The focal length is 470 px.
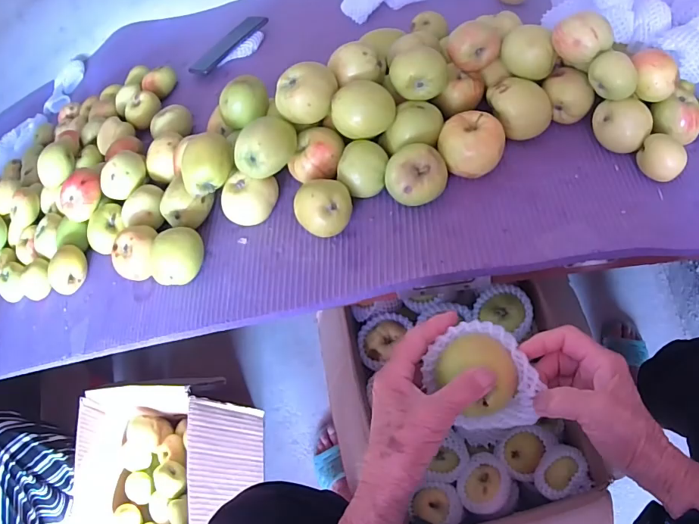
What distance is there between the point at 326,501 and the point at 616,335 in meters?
0.638

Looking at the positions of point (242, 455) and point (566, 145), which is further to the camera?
point (242, 455)

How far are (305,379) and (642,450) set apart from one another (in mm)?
729

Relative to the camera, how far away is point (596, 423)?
0.853 feet

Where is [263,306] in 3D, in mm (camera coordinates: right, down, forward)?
(-91, 43, 483)

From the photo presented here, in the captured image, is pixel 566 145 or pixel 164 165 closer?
pixel 566 145

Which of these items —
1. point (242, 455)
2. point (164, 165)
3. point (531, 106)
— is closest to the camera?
point (531, 106)

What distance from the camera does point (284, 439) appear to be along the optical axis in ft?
2.782

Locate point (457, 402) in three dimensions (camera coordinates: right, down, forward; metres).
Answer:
(0.072, 0.095, 0.300)

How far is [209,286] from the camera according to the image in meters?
0.519

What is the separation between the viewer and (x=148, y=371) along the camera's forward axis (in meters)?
1.045

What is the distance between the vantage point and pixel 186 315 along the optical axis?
1.669 feet

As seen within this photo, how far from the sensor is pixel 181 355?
1.047 meters

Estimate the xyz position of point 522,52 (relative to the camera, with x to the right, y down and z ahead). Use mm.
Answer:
(172, -239, 458)

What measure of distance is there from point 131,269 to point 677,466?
0.574 m

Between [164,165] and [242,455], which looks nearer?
[164,165]

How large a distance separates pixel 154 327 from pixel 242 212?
16.8 centimetres

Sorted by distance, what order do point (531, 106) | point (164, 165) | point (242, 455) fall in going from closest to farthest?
point (531, 106), point (164, 165), point (242, 455)

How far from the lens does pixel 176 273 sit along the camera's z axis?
508 mm

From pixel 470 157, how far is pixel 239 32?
0.580m

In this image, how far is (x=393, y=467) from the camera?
0.288 meters

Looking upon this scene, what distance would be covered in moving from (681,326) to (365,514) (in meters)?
0.773

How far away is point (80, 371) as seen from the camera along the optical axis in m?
0.964
